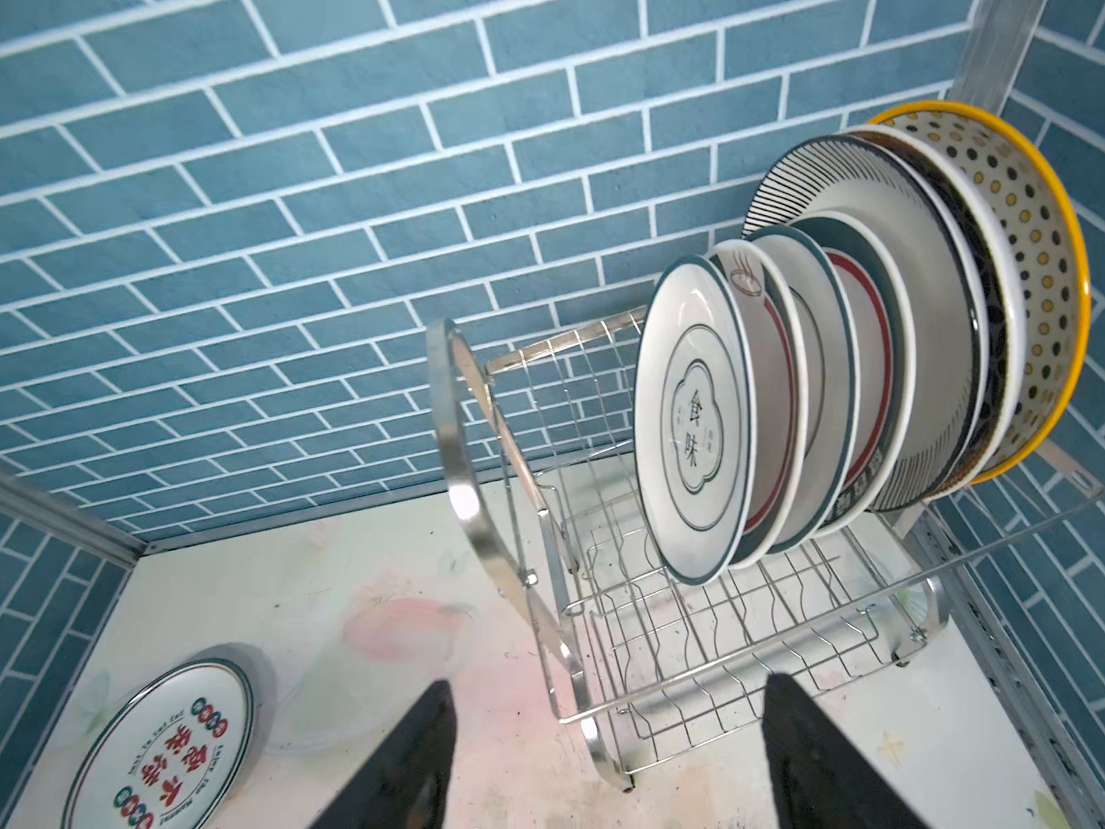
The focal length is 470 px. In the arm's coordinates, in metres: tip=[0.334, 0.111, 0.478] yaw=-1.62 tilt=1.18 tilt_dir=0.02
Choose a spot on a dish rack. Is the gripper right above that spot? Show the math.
Dish rack: at (460, 459)
Where the gripper would land: (676, 826)
Gap right in the image: about -0.080 m
Gap up in the image: about 0.111 m
Image right, in the arm's axes = (cos(yaw), sin(yaw)) = (cos(-1.62), sin(-1.62)) = (-0.049, -0.999)
Image up, in the arm's axes = (-sin(yaw), cos(yaw)) = (0.999, -0.049)
Move = gap right * image right + gap up * image up = -0.080 * (-0.049, -0.999) + 0.111 * (0.999, -0.049) = (0.115, 0.074) m
Goal = tip + move = (0.334, 0.111) + (0.115, 0.074) = (0.449, 0.185) m
Length of the move = sqrt(0.115^2 + 0.074^2) = 0.137 m
Lined up (within 0.02 m)? 0.137 >= 0.02, so no
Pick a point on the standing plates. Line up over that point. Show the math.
Standing plates: at (789, 402)
Where the gripper would land: (676, 826)
Gap right in the image: about 0.082 m
Gap up in the image: about 0.139 m
Image right, in the arm's axes = (cos(yaw), sin(yaw)) = (cos(-1.62), sin(-1.62)) = (-0.049, -0.999)
Image up, in the arm's axes = (-sin(yaw), cos(yaw)) = (0.999, -0.049)
Move = gap right * image right + gap up * image up = 0.082 * (-0.049, -0.999) + 0.139 * (0.999, -0.049) = (0.135, -0.089) m
Goal = tip + move = (0.334, 0.111) + (0.135, -0.089) = (0.469, 0.022) m
Length of the move = sqrt(0.135^2 + (-0.089)^2) = 0.162 m
Lined up already (within 0.02 m)? 0.162 >= 0.02, so no
